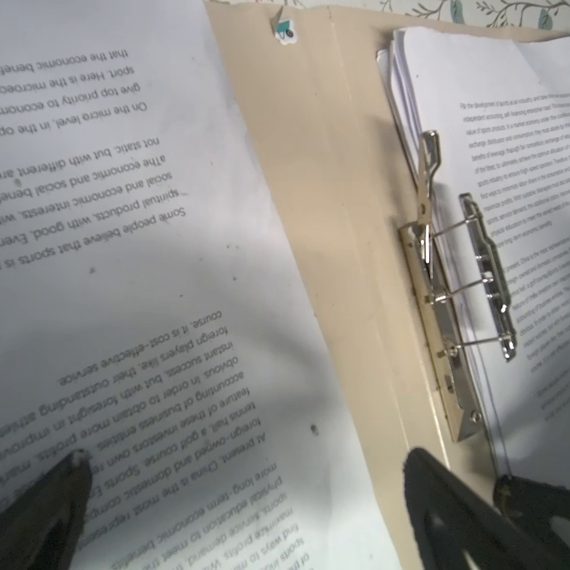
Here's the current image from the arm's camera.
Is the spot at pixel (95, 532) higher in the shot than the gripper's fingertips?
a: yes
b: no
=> b
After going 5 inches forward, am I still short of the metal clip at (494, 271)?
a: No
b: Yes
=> a
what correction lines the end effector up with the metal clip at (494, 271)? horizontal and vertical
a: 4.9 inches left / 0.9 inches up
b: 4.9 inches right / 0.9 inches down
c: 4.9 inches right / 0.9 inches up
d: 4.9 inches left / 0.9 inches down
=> c
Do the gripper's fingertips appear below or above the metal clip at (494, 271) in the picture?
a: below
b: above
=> a
